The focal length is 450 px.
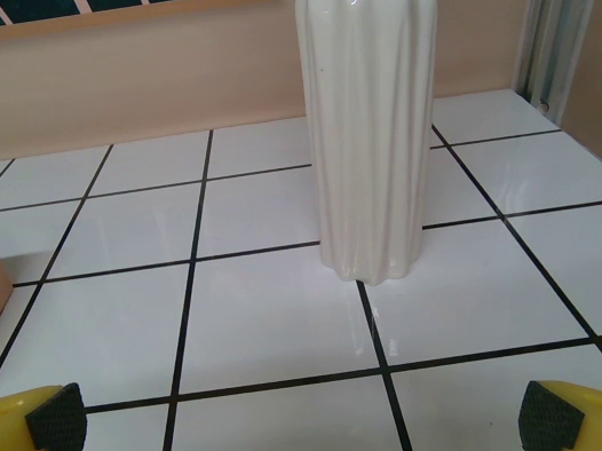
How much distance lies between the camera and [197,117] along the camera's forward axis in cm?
47.2

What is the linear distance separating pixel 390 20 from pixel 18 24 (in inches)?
15.46

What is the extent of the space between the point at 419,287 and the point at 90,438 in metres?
0.18

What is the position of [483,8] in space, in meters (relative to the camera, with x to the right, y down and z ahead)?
(0.175, -0.208, 0.442)

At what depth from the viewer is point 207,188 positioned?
35.8 centimetres

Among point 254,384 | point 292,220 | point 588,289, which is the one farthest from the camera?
point 292,220

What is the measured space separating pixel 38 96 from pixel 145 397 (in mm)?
370

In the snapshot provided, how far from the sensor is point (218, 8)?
0.42 m

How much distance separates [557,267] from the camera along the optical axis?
0.821 ft

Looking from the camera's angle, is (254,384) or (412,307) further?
(412,307)

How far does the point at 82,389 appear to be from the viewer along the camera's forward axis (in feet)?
0.71

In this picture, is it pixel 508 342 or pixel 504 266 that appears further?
pixel 504 266

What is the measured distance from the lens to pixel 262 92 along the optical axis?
464mm

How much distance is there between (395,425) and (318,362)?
0.05 m

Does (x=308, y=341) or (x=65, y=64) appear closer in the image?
(x=308, y=341)

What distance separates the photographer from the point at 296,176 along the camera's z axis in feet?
1.18

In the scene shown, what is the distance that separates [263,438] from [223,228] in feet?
0.52

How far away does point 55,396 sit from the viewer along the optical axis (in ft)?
0.27

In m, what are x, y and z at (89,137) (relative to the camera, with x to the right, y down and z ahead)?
(-0.222, -0.092, 0.472)

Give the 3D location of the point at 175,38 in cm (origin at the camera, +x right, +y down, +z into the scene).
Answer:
(-11.9, -17.7, 43.1)

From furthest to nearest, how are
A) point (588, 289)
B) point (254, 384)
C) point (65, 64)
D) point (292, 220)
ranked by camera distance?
point (65, 64) → point (292, 220) → point (588, 289) → point (254, 384)

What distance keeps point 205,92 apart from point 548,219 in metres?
0.33

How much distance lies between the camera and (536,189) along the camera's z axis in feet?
1.02
